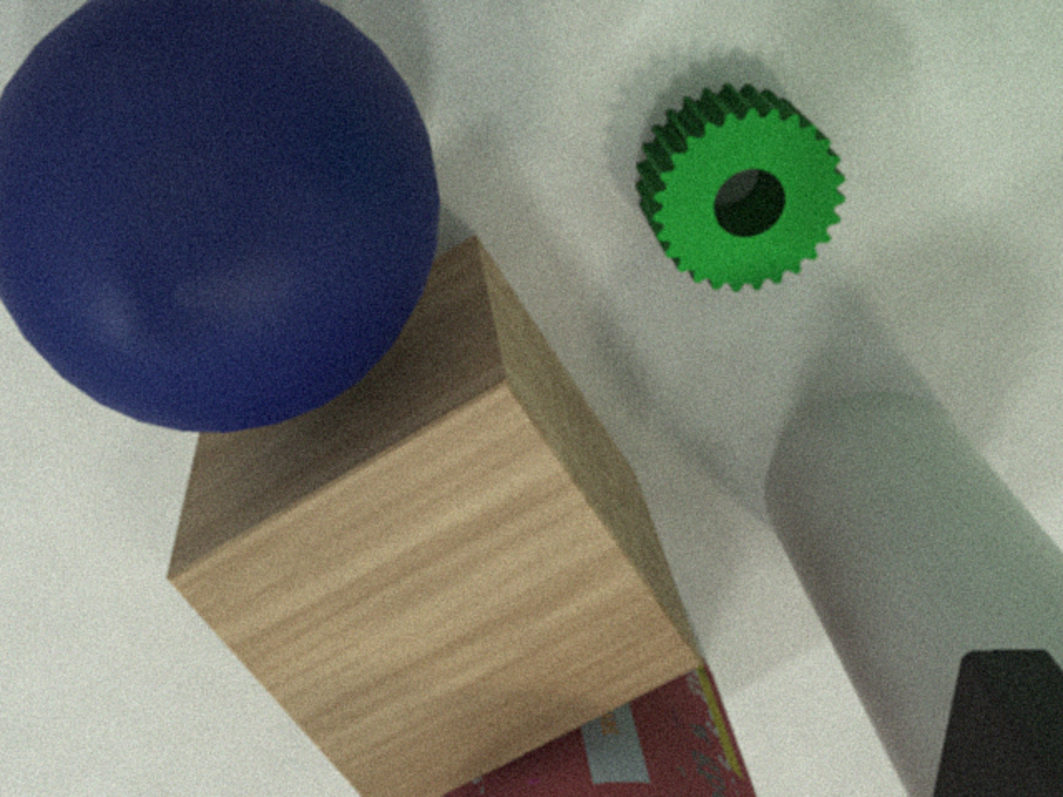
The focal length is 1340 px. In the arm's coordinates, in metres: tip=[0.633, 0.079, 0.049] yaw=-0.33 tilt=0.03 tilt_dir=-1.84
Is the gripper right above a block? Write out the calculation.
Block: pixel (435, 552)
Where the gripper would land: (380, 502)
Gap right in the image ≈ 0.007 m
Gap up in the image ≈ -0.008 m
Image right, in the arm's axes = (cos(yaw), sin(yaw)) = (cos(-0.33), sin(-0.33)) = (0.946, -0.324)
Image up, in the arm's axes = (-sin(yaw), cos(yaw)) = (0.324, 0.946)
Move = gap right * image right + gap up * image up = 0.007 * (0.946, -0.324) + (-0.008) * (0.324, 0.946) = (0.004, -0.010) m
Goal = tip + move = (0.633, 0.079) + (0.004, -0.010) = (0.637, 0.069) m
Length of the move = sqrt(0.004^2 + (-0.010)^2) = 0.011 m
Lined up (within 0.02 m)? 0.011 < 0.02, so yes
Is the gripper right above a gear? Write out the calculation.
Gear: pixel (756, 218)
Where the gripper would land: (380, 502)
Gap right in the image ≈ 0.055 m
Gap up in the image ≈ 0.021 m
Image right, in the arm's axes = (cos(yaw), sin(yaw)) = (cos(-0.33), sin(-0.33)) = (0.946, -0.324)
Image up, in the arm's axes = (-sin(yaw), cos(yaw)) = (0.324, 0.946)
Move = gap right * image right + gap up * image up = 0.055 * (0.946, -0.324) + 0.021 * (0.324, 0.946) = (0.059, 0.002) m
Goal = tip + move = (0.633, 0.079) + (0.059, 0.002) = (0.692, 0.081) m
Length of the move = sqrt(0.059^2 + 0.002^2) = 0.059 m
Lined up (within 0.02 m)? 0.059 >= 0.02, so no
